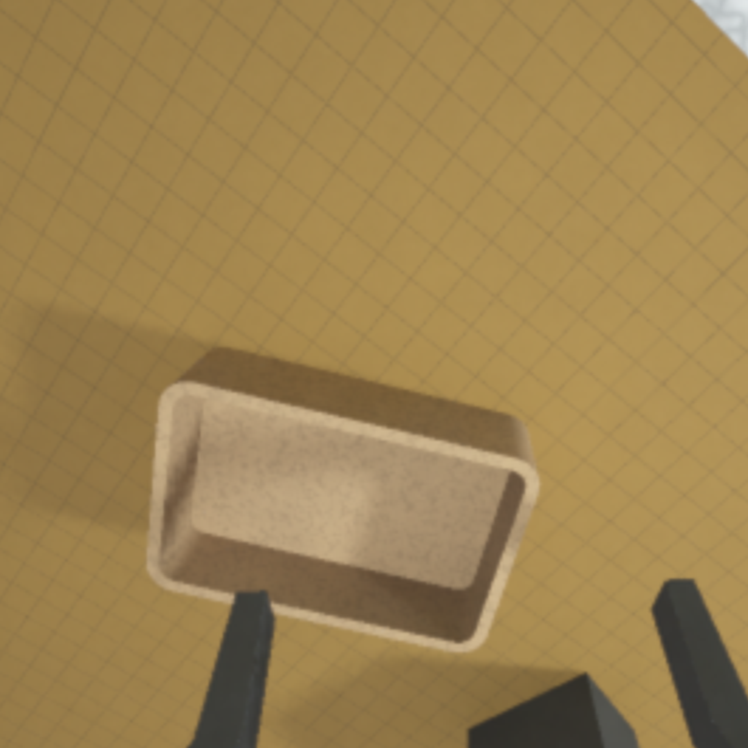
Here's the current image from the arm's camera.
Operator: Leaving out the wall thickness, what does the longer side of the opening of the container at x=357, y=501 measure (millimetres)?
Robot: 76
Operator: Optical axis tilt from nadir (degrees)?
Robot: 22
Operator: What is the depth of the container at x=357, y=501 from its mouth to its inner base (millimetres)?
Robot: 20
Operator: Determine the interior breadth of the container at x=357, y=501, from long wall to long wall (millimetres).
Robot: 49
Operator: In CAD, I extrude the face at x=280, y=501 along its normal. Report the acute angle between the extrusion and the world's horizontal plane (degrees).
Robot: 90
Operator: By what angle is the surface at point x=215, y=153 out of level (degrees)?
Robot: 0
